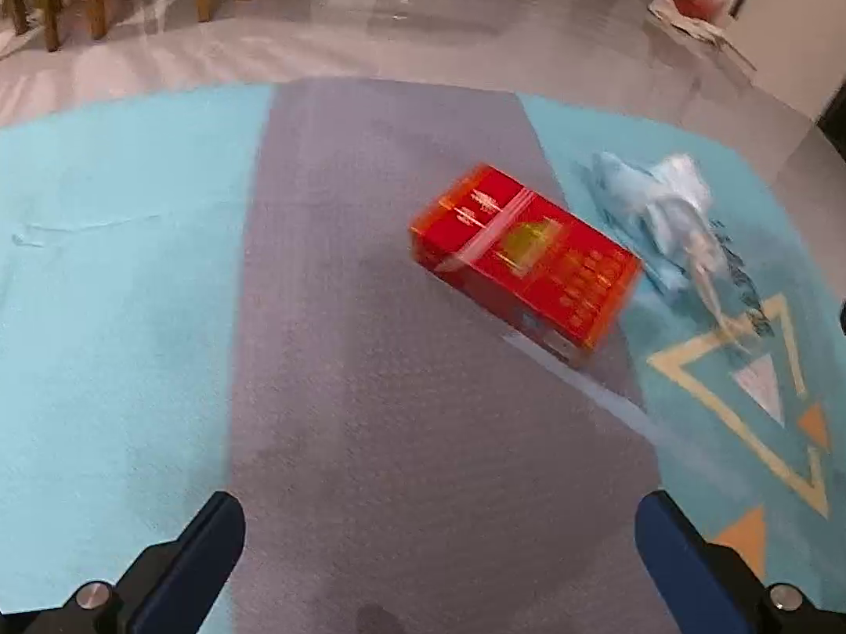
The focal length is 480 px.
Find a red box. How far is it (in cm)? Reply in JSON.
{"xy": [498, 241], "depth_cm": 19.2}
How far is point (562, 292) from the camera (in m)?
0.18
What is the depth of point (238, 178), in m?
0.21
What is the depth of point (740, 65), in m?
1.63
